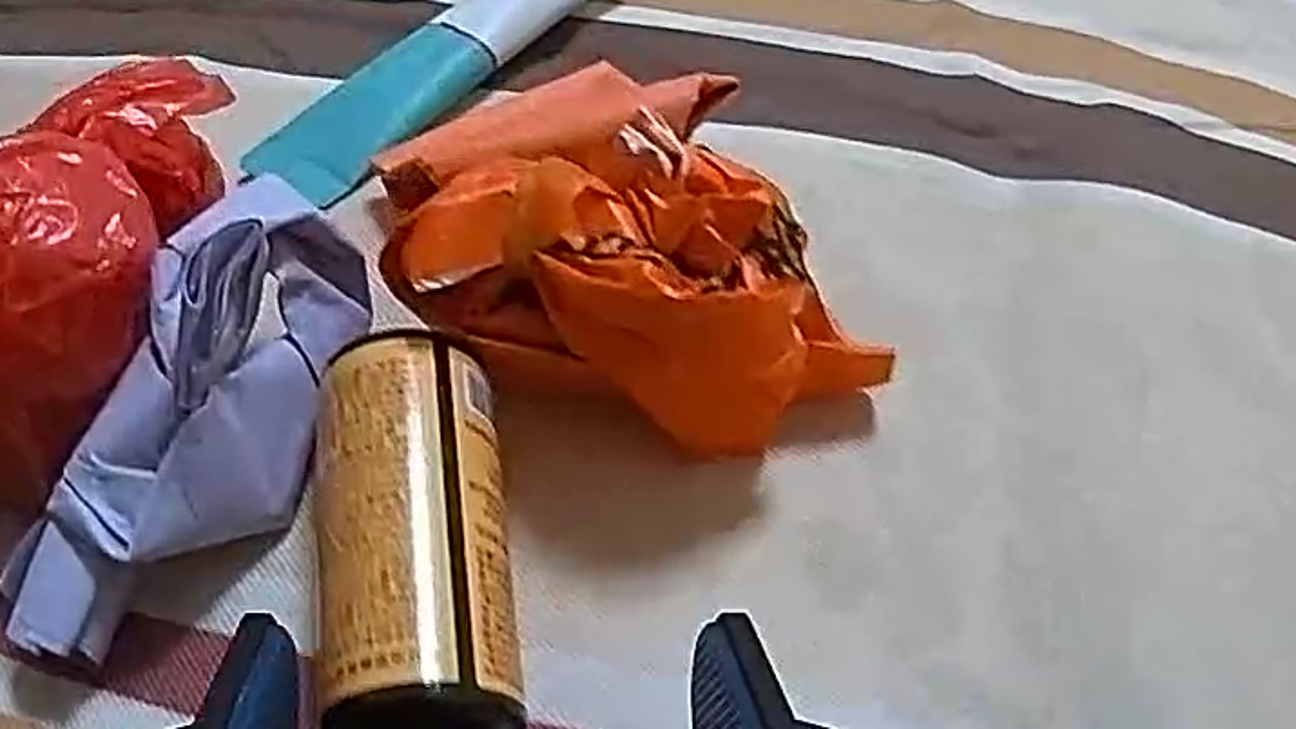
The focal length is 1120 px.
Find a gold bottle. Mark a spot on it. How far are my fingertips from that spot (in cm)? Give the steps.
Where the fingertips would meet: pixel (508, 678), depth ≈ 12.9 cm
Gold bottle: pixel (410, 543), depth ≈ 12.5 cm
Ahead = object depth − fingertip depth = 12.5 − 12.9 = -0.4 cm
Right of the fingertips ≈ -1.1 cm
Down from the fingertips ≈ -1.7 cm
Straight-line distance = √(ahead² + right² + down²) = √((-0.4)² + (-1.1)² + (-1.7)²) = 2.1 cm
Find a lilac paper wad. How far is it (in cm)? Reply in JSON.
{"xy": [207, 398], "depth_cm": 14.0}
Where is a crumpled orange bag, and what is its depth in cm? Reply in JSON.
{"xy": [624, 271], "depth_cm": 13.8}
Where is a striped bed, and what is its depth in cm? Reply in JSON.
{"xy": [1041, 470], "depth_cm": 15.3}
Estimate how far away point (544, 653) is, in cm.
13.9
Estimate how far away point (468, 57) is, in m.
0.213
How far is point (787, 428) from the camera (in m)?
0.161
